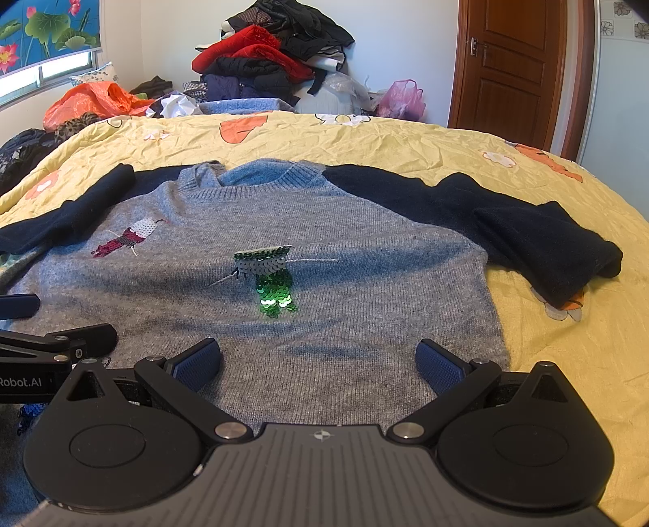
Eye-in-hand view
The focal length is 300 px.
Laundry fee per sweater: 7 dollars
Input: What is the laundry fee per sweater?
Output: 7 dollars
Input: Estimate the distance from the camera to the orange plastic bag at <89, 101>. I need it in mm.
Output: 633 millimetres
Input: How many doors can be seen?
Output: One door can be seen.
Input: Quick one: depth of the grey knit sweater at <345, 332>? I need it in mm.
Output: 155 millimetres
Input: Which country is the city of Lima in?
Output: Peru
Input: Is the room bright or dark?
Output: The room is bright and clearly lit.
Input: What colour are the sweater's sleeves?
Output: The sleeves are a very dark navy or black.
